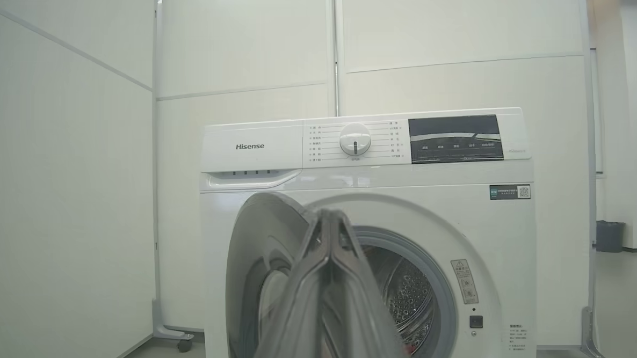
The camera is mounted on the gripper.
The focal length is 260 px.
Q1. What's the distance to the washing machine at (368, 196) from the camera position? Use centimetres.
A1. 44.1 cm.

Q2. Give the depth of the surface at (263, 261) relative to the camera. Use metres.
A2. 0.455 m.

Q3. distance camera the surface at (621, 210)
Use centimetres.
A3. 211.6 cm.

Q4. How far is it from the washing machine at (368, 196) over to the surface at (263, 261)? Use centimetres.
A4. 21.3 cm.

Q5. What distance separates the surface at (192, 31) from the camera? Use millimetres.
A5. 1226 mm.

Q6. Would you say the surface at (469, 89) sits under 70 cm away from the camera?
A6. No.

